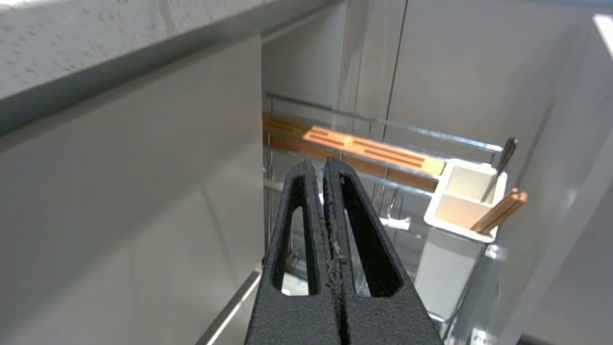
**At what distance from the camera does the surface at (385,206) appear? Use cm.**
68.1 cm.

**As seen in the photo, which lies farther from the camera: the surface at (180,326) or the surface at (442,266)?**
Looks like the surface at (442,266).

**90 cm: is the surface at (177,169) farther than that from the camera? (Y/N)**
N

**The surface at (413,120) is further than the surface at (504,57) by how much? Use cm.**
It's 11.4 cm farther away.

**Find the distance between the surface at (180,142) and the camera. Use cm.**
36.9 cm, roughly.

